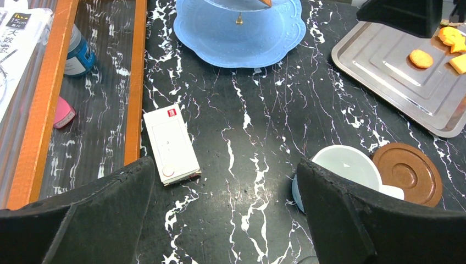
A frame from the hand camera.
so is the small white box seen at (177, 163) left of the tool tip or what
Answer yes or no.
yes
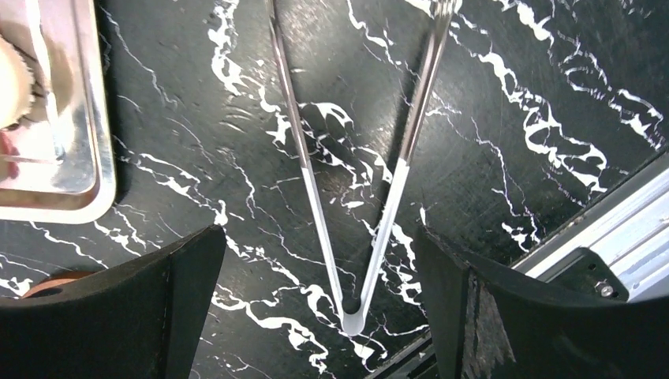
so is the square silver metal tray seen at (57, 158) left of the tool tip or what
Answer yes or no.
yes
